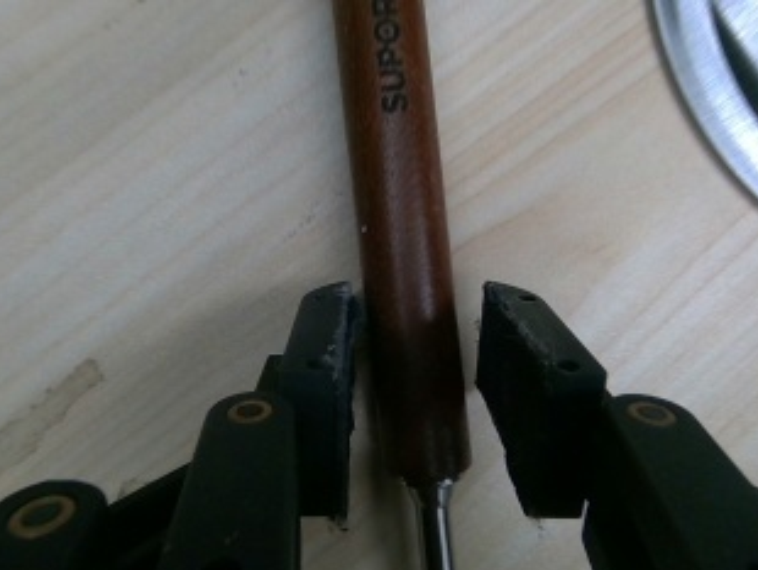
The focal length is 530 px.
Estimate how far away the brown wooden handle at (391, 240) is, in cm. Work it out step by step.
Real span ~ 1.5 cm
Edge pixels: (360, 244), (445, 235)
Span in pixels = sqrt((445 - 360)**2 + (244 - 235)**2) = 85 px
Distance from the camera = focal length * real span / span in pixels = 530 * 1.5 / 85 = 9.4 cm
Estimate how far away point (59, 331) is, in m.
0.114
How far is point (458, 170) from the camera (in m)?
0.117
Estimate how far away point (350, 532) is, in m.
0.117
